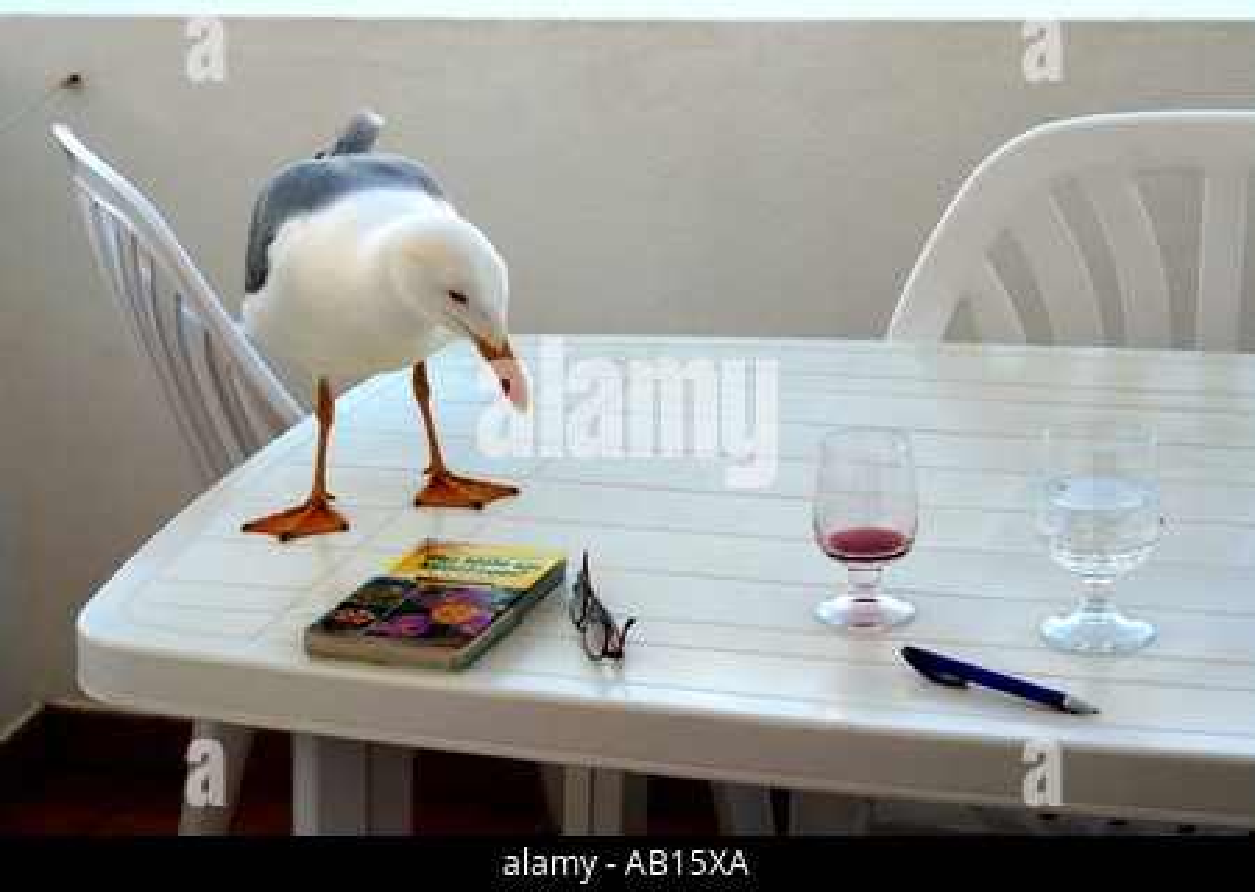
Q: What is the depth separation between the seagull at (372, 294) and the white plastic chair at (182, 372), the farther of the two?
a: 0.70 meters
b: 0.44 meters
A: b: 0.44 meters
Q: What is the depth separation between the colorful book cover at (439, 606) and the point at (801, 177), the farther of the two?
a: 0.85 meters
b: 1.96 meters
c: 2.98 meters
d: 1.30 meters
A: d: 1.30 meters
Q: What is the depth separation between the blue pen at (988, 681) and the point at (204, 32), the farther of the two?
a: 0.82 meters
b: 1.51 meters
c: 0.44 meters
d: 0.24 meters
A: b: 1.51 meters
Q: What is the depth separation between the wine glass at (1100, 525) and the point at (324, 210), the farther of the two?
a: 0.43 meters
b: 0.25 meters
A: b: 0.25 meters
Q: what is distance between the seagull at (372, 294) and the wine glass at (1100, 525)
a: 1.00 meters
b: 0.31 meters
c: 0.56 meters
A: c: 0.56 meters
Q: In three-dimensional space, how far apart are the colorful book cover at (439, 606) and the point at (801, 177)?
a: 1.40 meters
b: 0.68 meters
A: a: 1.40 meters
